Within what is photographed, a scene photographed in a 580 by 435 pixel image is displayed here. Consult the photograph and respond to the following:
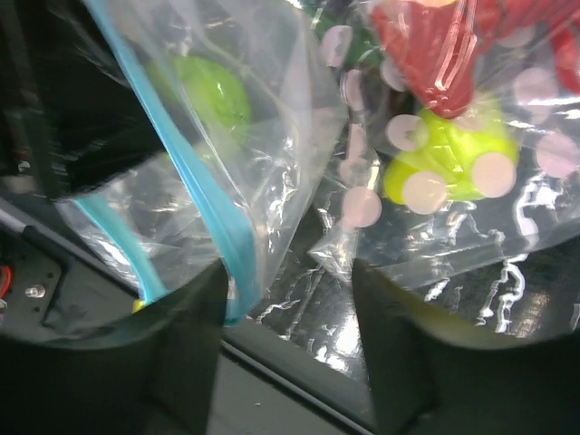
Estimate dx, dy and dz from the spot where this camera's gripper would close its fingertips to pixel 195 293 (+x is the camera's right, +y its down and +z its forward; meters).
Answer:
(-0.027, 0.002, -0.045)

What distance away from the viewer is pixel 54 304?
36.6cm

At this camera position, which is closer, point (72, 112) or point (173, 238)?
point (72, 112)

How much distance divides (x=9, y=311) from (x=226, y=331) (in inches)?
9.83

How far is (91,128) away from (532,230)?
29.0cm

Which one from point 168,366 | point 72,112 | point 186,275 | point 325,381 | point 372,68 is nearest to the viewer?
point 168,366

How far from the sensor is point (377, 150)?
23.1cm

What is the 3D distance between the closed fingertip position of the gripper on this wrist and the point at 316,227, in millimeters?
156

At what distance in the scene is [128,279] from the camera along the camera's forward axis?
0.351 metres

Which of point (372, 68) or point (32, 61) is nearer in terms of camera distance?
point (32, 61)

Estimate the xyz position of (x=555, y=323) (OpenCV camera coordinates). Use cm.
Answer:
(19.4, 7.6, 26.0)

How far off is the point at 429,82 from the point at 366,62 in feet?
0.149

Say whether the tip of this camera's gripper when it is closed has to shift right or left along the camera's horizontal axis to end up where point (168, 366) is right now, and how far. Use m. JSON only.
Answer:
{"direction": "left", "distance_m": 0.026}

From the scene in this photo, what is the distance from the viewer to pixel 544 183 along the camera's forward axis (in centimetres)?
25.5

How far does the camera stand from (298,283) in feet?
1.008

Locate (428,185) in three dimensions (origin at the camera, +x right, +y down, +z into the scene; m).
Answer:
(0.081, -0.022, 0.213)

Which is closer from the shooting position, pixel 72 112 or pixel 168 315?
pixel 168 315

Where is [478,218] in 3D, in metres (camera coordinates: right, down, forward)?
(0.141, -0.002, 0.271)

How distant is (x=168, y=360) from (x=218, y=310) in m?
0.051

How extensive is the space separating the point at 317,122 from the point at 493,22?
112 millimetres

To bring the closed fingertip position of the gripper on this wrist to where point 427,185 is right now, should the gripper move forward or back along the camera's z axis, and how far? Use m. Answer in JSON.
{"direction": "forward", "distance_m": 0.064}

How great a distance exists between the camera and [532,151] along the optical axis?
209mm

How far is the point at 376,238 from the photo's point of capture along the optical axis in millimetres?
272

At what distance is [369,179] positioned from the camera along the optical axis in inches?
9.19

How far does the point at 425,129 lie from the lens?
0.218 m

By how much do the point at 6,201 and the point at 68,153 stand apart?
1.084ft

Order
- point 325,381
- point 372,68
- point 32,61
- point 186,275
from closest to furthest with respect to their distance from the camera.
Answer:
point 32,61 < point 372,68 < point 325,381 < point 186,275
